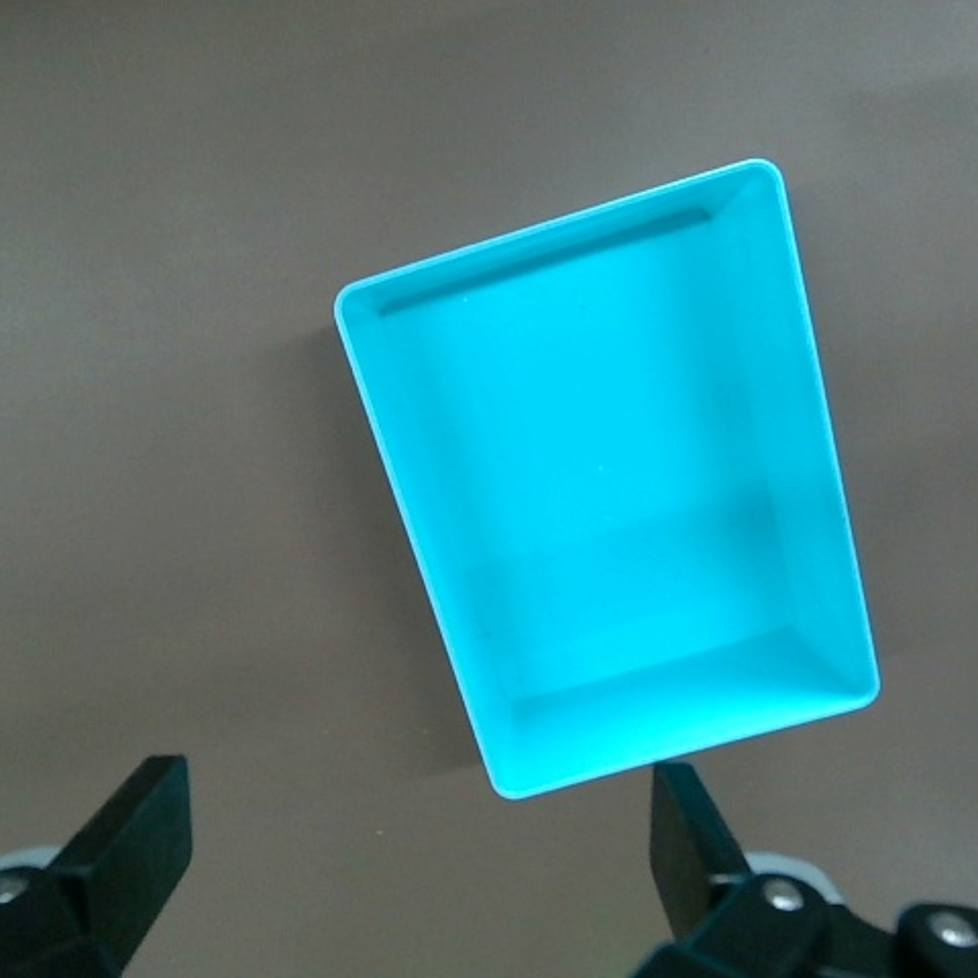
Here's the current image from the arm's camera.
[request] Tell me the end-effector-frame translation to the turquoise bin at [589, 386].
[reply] Right 8.7 cm, up 8.8 cm, forward 37.1 cm
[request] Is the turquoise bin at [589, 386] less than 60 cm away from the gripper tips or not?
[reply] Yep
